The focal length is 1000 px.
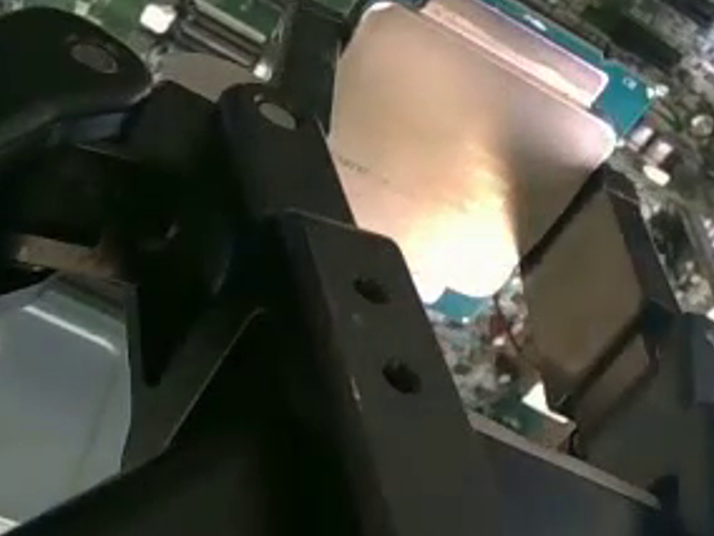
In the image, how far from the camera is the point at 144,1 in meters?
0.345

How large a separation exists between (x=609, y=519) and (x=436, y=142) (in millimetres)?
70

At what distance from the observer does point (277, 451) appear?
80 millimetres

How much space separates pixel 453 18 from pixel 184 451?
7.6 cm

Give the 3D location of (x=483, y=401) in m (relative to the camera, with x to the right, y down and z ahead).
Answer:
(0.057, 0.059, 0.451)

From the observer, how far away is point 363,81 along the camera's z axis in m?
0.139

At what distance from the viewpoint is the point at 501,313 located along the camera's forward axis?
1.378 feet

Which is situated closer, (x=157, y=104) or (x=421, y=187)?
(x=157, y=104)

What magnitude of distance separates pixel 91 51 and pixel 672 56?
27.6 cm

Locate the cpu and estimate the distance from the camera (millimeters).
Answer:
(463, 159), 146 millimeters

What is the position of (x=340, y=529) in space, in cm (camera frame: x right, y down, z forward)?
(-0.1, 1.8, 6.9)

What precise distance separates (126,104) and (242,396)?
0.115 ft

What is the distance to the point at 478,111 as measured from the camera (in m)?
0.141

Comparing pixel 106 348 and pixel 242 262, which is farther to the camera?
pixel 106 348

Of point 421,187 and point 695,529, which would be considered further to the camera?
point 421,187

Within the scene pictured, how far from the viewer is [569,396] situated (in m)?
0.131

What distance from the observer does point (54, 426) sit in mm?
390

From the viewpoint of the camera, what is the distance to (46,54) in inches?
3.94
